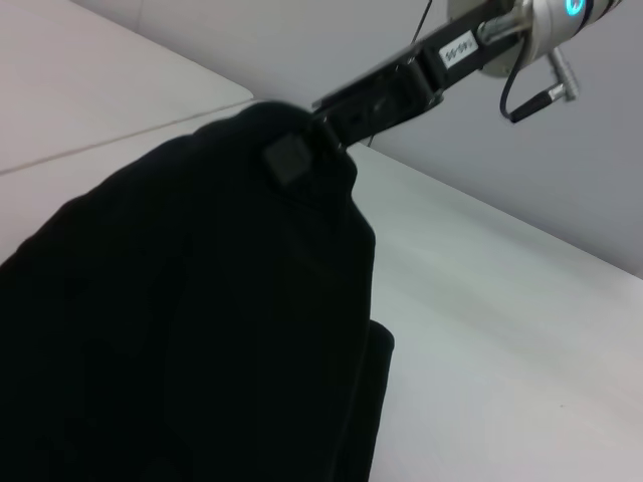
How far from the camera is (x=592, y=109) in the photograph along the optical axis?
2.420 ft

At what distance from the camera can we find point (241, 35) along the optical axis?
836 mm

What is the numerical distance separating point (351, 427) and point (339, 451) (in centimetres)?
1.9

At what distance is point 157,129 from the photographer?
614 mm

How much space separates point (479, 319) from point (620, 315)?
209 mm

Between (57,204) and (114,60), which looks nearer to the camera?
(57,204)

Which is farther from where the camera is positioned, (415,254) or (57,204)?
(415,254)

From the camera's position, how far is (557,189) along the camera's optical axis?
0.78m

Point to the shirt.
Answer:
(202, 332)

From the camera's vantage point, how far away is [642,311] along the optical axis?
66.8 centimetres

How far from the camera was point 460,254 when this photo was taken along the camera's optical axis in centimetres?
62.7

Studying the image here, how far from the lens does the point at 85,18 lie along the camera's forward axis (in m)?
0.83

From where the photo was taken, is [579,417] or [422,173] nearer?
[579,417]

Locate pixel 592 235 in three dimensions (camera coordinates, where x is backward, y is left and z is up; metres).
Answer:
(-0.786, -0.352, 0.011)

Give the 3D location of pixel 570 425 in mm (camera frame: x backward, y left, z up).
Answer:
(-433, -178, -127)

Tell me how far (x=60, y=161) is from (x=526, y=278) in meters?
0.46

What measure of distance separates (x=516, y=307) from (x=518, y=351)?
0.257 feet

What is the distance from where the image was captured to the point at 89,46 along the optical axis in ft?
2.44
